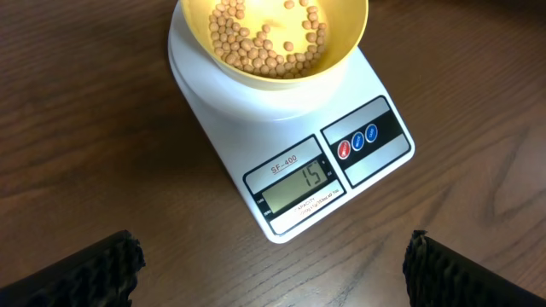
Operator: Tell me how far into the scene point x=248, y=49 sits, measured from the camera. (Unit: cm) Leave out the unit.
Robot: 19.8
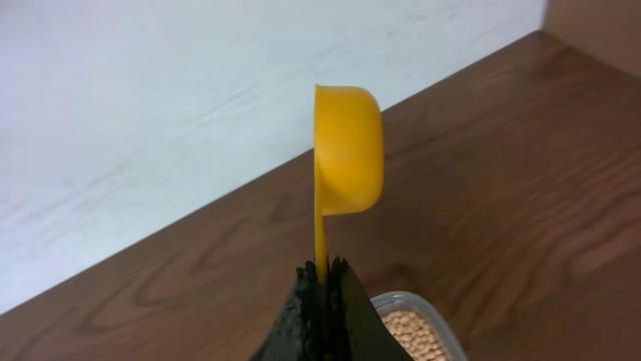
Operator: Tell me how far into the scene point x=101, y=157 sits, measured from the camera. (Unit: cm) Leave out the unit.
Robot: 43.2
